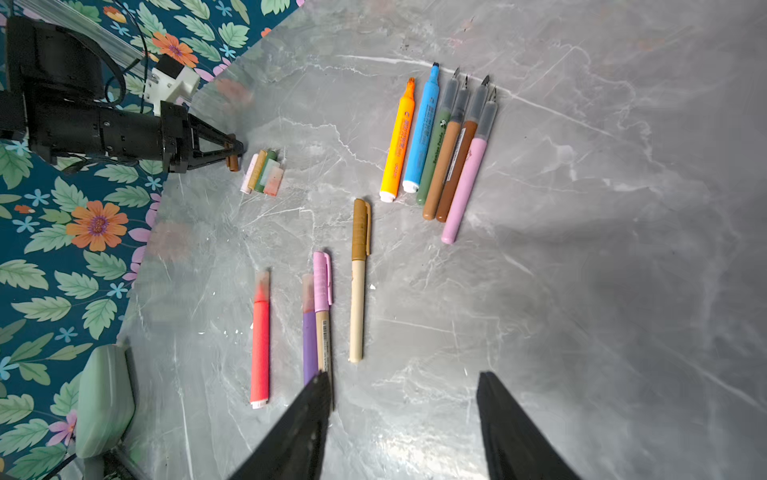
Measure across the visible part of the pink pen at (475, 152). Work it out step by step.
Real size ≈ 12.2 cm
Edges: (445, 243), (496, 92)
Size in pixels = √((496 - 445)² + (243 - 92)²) = 159 px
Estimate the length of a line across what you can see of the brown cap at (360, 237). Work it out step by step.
Real size ≈ 5.5 cm
Edges: (360, 259), (362, 199)
Size in pixels = √((362 - 360)² + (259 - 199)²) = 60 px
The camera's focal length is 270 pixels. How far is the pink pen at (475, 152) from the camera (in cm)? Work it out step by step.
Distance from the camera = focal length · real size / size in pixels = 270 · 12.2 / 159 = 20.7 cm
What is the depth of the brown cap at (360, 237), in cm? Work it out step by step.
Distance from the camera = focal length · real size / size in pixels = 270 · 5.5 / 60 = 24.8 cm
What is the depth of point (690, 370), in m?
0.13
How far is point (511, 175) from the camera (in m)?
0.20
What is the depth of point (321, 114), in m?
0.36
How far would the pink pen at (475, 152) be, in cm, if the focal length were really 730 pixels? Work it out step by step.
Distance from the camera = focal length · real size / size in pixels = 730 · 12.2 / 159 = 56.0 cm
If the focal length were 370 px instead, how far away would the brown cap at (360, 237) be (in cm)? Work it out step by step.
Distance from the camera = focal length · real size / size in pixels = 370 · 5.5 / 60 = 33.9 cm
